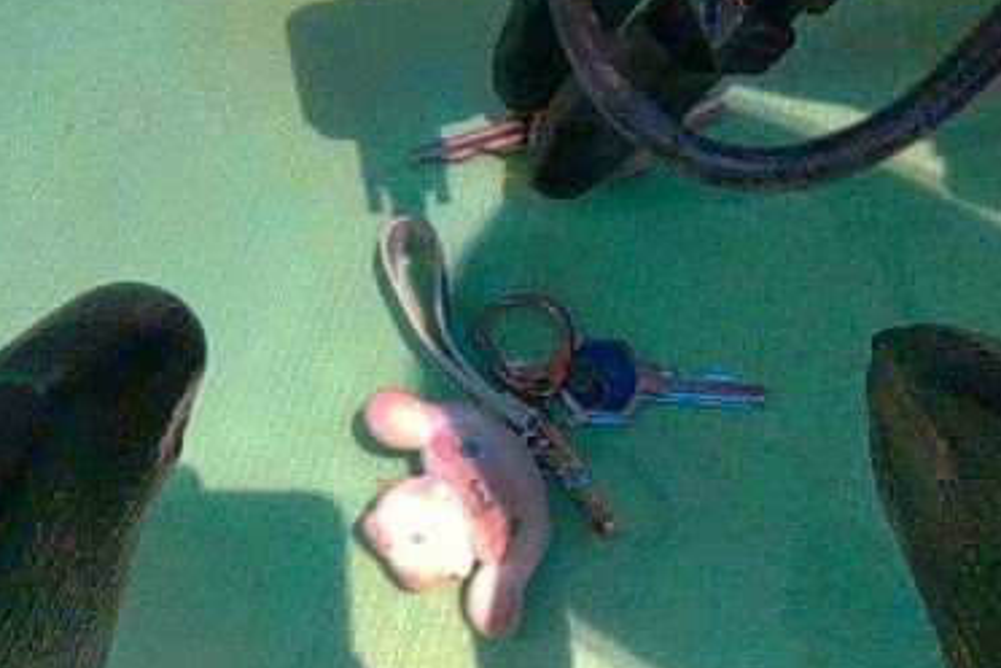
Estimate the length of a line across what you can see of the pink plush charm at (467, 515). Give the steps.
Actual span ≈ 3.7 cm
Edges: (365, 510), (550, 519)
Apparent span = √((550 − 365)² + (519 − 510)²) = 185 px
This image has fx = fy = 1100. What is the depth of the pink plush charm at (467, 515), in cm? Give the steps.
Distance from the camera = focal length × actual span / apparent span = 1100 × 3.7 / 185 = 22.0 cm
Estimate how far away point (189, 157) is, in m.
0.281
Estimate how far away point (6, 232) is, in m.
0.274
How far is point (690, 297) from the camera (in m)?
0.253
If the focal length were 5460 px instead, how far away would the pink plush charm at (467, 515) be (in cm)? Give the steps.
Distance from the camera = focal length × actual span / apparent span = 5460 × 3.7 / 185 = 109.2 cm
